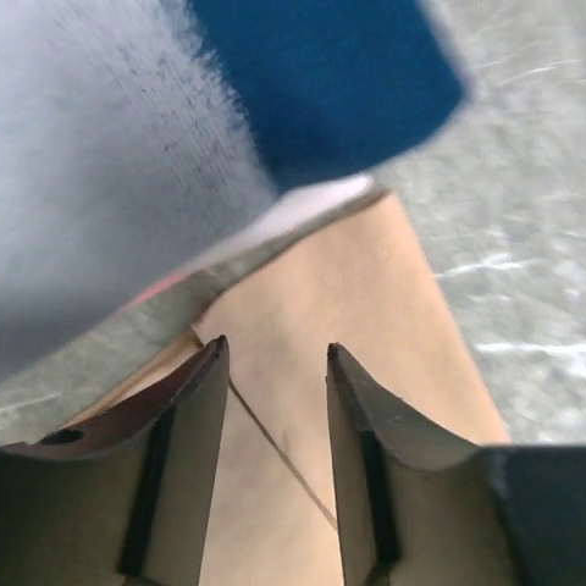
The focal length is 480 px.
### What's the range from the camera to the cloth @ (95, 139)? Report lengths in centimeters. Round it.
6 cm.

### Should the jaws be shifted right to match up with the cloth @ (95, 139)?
No.

